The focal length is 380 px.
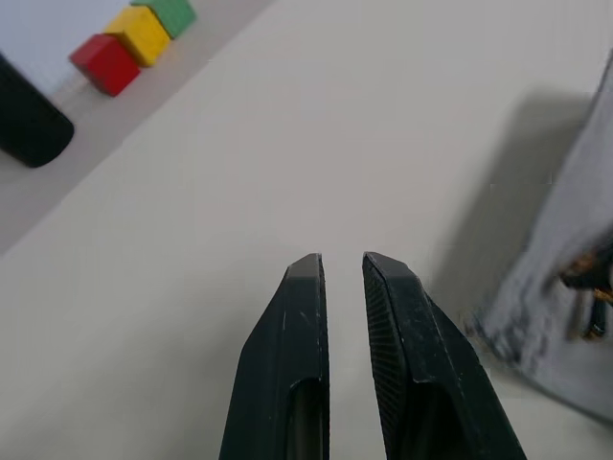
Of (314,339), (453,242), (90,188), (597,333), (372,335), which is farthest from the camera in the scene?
(90,188)

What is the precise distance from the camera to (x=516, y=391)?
13.7 centimetres

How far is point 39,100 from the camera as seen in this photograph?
34.1 centimetres

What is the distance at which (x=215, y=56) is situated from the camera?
0.350 metres

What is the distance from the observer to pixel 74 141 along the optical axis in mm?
367

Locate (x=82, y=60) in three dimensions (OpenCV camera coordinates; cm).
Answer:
(-21.4, -16.4, 35.5)

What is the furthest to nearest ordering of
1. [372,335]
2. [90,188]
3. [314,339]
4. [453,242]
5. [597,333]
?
[90,188] > [453,242] > [597,333] > [372,335] > [314,339]

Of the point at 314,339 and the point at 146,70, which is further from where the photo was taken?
the point at 146,70

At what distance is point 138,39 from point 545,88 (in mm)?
361

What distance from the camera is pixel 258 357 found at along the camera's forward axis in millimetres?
63

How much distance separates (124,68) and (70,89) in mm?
104

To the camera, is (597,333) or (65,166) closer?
(597,333)

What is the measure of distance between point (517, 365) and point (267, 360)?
0.378ft

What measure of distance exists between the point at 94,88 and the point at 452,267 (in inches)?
16.63

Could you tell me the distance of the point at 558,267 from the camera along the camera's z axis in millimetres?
144

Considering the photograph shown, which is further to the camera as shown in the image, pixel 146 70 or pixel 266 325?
pixel 146 70

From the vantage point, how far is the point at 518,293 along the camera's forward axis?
0.139 meters

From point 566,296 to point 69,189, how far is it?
35.9 cm

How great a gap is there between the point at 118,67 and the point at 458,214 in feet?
1.179

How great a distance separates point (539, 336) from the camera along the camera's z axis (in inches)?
5.46

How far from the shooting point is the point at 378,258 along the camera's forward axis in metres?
0.090

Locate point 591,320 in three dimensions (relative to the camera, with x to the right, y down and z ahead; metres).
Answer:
(0.103, 0.032, 0.136)

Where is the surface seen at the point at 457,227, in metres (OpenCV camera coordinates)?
(0.069, -0.002, 0.174)
